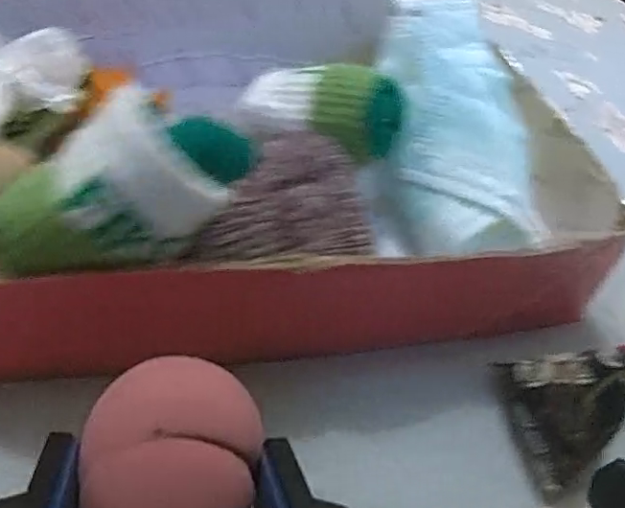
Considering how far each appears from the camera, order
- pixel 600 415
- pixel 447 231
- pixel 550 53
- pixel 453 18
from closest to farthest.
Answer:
1. pixel 600 415
2. pixel 447 231
3. pixel 453 18
4. pixel 550 53

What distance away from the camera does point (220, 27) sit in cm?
26.8

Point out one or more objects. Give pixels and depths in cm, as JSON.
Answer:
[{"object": "pink cardboard box", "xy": [216, 318], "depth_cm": 15.3}, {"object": "pink sponge", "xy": [167, 489], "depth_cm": 9.4}]

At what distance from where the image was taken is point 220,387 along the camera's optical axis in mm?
110

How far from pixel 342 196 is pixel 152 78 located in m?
0.15

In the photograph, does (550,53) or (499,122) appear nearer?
(499,122)

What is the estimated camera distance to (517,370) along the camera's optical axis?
184 millimetres

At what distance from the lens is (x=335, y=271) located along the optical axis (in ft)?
0.50

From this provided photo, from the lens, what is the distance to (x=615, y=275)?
25.5 centimetres

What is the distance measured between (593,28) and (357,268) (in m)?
0.82

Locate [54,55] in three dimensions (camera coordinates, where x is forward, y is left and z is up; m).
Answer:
(0.190, 0.089, 0.074)

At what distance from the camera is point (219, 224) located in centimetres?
16.9

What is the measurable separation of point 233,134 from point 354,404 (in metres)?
0.09

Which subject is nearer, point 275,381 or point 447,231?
point 275,381

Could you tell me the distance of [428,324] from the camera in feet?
0.62

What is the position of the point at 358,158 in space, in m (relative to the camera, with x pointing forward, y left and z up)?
(0.206, -0.017, 0.033)

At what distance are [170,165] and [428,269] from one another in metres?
0.08

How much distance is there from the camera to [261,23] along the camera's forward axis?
0.27m
